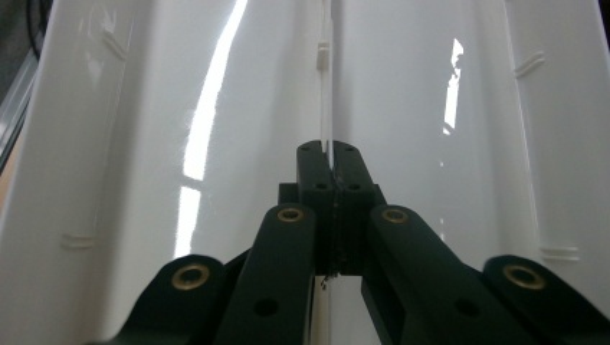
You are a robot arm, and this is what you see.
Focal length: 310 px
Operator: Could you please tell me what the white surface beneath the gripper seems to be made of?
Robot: It seems to be made of smooth, glossy plastic.
Operator: closer to camera: the spot at (393, 239) or the spot at (475, 128)?
Robot: The spot at (393, 239), I think.
Operator: Range to the spot @ (179, 108), in centimetres?
Robot: 17.4 cm from the camera.
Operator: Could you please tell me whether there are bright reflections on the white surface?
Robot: Yes, there are.
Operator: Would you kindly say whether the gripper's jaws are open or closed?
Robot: The jaws look closed or nearly closed, with their tips brought together.
Operator: Determine the distance from the spot @ (179, 108) to the spot at (475, 128). (in centimetres)
Robot: Roughly 16.6 cm.
